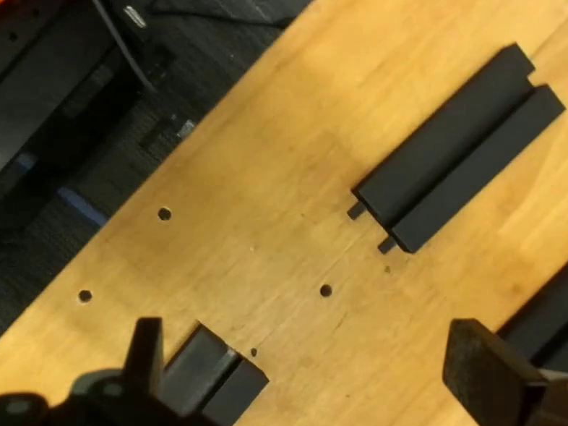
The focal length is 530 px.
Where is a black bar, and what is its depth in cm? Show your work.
Pixel: (539, 111)
Edge pixels: (399, 245), (554, 94)
Apparent size = √((554 - 399)² + (245 - 94)²) = 216 px
Physical size ≈ 15.2 cm
Distance = focal length × physical size / apparent size = 530 × 15.2 / 216 = 37.3 cm
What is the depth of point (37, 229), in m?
1.209
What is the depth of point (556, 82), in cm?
38.7
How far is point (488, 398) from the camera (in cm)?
13.7
